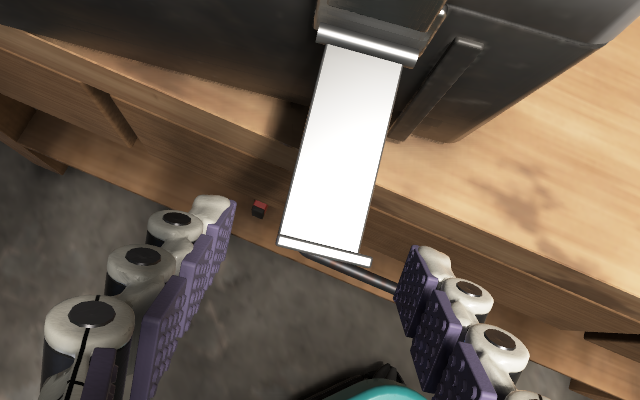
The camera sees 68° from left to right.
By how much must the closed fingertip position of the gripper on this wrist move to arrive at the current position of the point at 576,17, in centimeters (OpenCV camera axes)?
(8.8, -8.5, 1.2)

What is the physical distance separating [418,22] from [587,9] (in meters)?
0.055

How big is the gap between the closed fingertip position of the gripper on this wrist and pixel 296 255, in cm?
72.5

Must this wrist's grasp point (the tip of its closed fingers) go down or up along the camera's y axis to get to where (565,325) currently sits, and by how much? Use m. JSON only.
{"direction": "down", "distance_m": 0.090}

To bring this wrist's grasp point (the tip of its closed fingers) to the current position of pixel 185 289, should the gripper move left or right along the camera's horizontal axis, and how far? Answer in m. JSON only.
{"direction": "left", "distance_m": 0.030}

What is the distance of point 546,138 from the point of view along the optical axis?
302 mm

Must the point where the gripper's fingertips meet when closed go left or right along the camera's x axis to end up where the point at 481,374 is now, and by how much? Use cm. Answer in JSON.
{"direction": "right", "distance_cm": 3.6}

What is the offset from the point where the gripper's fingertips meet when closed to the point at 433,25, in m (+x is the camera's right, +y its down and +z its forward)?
(0.042, -0.087, 0.023)

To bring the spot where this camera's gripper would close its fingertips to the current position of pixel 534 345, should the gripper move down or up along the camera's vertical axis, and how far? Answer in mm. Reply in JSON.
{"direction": "down", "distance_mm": 249}

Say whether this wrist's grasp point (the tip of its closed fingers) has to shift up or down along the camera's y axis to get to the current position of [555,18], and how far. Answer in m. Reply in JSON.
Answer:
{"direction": "up", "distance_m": 0.086}

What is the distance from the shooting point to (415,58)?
18.4 cm

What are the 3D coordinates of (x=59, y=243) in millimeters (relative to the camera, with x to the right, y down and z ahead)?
(-565, 94, 1026)

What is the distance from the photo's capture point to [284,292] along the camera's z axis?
3.489ft

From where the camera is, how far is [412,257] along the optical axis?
159 millimetres

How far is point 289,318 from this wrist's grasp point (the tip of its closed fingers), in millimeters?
938

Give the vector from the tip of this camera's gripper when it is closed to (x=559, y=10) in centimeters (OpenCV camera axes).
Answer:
(8.1, -8.7, 1.0)

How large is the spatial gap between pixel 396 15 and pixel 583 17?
0.062 m

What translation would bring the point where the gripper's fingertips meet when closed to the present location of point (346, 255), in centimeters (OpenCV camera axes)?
(1.0, -0.6, 0.5)
